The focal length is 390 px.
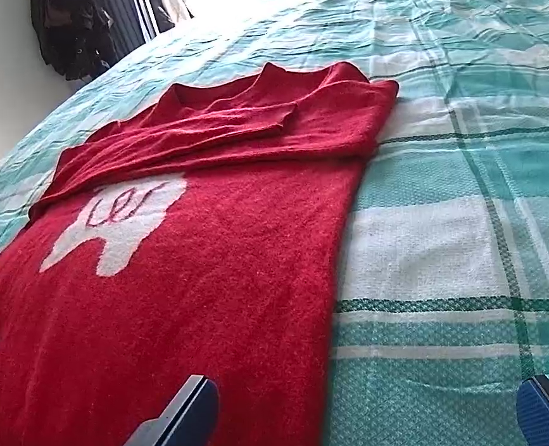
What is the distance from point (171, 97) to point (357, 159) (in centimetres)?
31.5

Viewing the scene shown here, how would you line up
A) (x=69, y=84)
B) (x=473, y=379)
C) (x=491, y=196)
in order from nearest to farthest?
(x=473, y=379) → (x=491, y=196) → (x=69, y=84)

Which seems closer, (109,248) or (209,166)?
(109,248)

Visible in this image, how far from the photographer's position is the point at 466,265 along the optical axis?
0.545 ft

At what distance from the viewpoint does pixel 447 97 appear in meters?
0.332

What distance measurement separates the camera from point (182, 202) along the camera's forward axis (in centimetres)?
27.7

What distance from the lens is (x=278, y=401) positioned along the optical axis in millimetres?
137

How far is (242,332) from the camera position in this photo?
166mm

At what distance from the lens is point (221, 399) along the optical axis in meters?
0.142

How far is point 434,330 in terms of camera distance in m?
0.145

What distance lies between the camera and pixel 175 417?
9.1 centimetres

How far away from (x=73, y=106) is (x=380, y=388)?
0.963m

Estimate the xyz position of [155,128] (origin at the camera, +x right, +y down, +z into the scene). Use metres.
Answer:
(-0.143, -0.112, 0.437)

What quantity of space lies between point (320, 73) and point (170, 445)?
16.46 inches

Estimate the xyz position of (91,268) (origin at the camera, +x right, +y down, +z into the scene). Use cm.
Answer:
(-12.3, 2.6, 23.8)

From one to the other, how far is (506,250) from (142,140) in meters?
0.358

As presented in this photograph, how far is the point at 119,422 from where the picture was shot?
0.148 metres

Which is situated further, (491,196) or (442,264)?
(491,196)

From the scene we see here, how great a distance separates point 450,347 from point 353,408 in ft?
0.151

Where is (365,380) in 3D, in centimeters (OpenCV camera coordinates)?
(3.3, 6.0, 13.7)

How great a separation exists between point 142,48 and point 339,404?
4.805 feet

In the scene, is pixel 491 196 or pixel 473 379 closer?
pixel 473 379

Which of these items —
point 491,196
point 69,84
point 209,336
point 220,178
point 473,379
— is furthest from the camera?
point 69,84
